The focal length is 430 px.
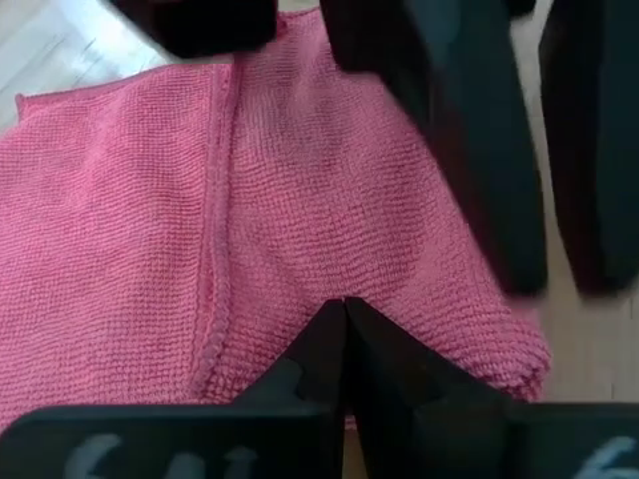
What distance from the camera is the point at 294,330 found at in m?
0.11

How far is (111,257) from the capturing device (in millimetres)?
136

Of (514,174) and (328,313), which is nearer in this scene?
(514,174)

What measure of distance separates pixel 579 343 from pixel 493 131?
0.06 metres

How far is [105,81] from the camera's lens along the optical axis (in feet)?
0.62

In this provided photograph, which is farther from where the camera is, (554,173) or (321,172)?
(321,172)

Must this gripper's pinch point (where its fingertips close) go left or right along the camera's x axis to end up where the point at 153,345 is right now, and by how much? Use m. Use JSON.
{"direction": "left", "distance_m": 0.051}

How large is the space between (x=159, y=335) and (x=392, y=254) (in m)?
0.07

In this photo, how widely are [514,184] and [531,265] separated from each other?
0.54 inches

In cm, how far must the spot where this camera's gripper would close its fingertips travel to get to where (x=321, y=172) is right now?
4.9

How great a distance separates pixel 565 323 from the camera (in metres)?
0.10

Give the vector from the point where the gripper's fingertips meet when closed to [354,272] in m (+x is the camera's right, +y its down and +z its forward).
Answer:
(0.004, -0.011, 0.007)

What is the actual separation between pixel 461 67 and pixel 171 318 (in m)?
0.10

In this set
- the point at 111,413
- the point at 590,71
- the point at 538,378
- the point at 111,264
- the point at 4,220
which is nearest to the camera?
the point at 111,413

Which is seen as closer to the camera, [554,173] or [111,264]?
[554,173]

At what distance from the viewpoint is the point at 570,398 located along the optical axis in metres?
0.09

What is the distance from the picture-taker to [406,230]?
0.390 ft

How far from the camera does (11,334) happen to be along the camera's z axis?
13.0 centimetres

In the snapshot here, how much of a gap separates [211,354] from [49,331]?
57mm

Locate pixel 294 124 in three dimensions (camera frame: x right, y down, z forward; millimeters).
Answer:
(-9, -40, 150)

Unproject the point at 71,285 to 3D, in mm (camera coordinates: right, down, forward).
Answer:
(-80, 15, 134)

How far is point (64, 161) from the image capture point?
0.558ft

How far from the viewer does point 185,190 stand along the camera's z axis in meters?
0.15

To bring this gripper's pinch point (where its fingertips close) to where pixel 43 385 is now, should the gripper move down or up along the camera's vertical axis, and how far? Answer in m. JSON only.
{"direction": "down", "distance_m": 0.021}

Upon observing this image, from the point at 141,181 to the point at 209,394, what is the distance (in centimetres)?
8.1

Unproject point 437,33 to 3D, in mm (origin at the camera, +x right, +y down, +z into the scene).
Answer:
(18, -31, 67)

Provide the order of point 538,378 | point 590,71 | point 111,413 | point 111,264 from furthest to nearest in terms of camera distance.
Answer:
1. point 111,264
2. point 538,378
3. point 590,71
4. point 111,413
